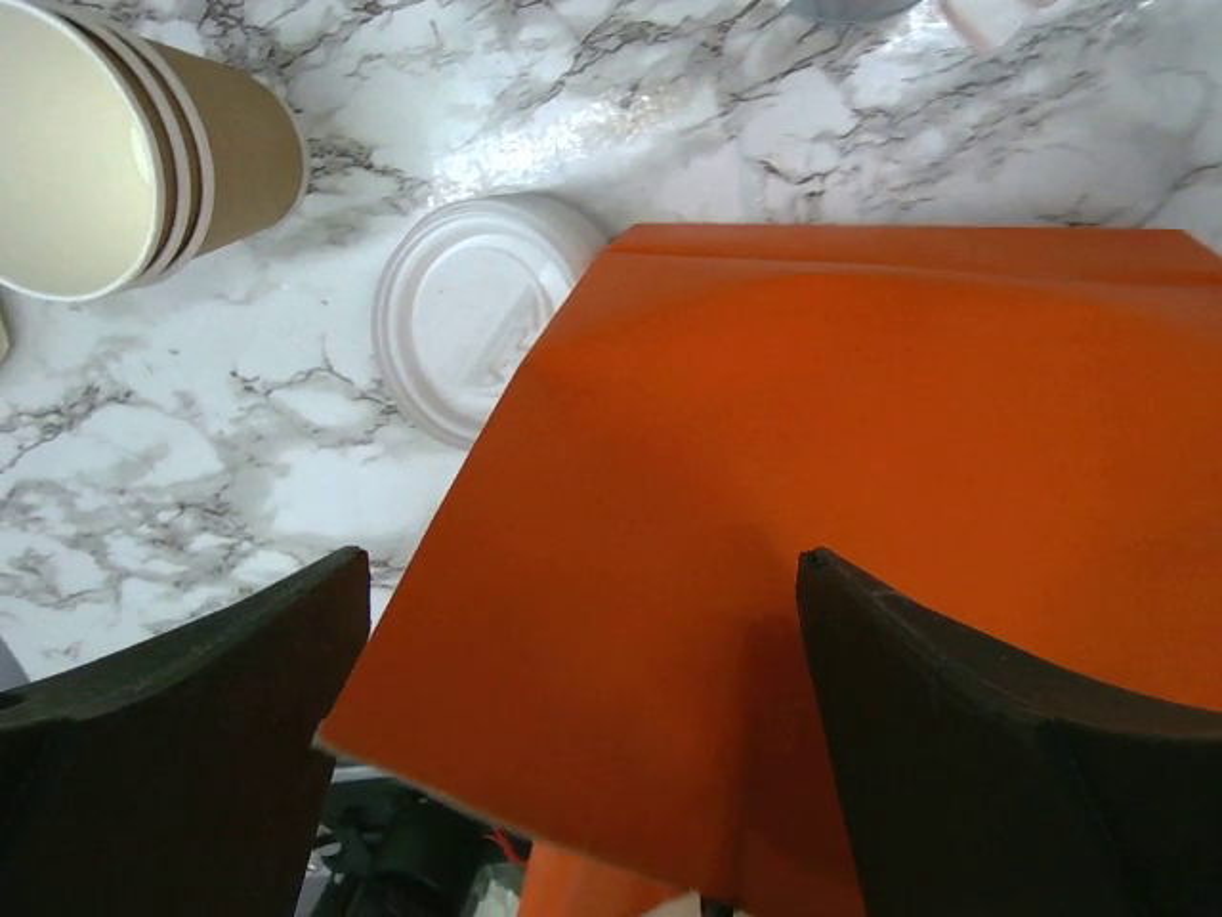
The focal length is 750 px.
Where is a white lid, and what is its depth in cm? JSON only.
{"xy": [482, 276], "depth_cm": 29.6}
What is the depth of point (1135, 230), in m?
0.277
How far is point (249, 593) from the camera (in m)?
0.434
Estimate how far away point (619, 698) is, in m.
0.133
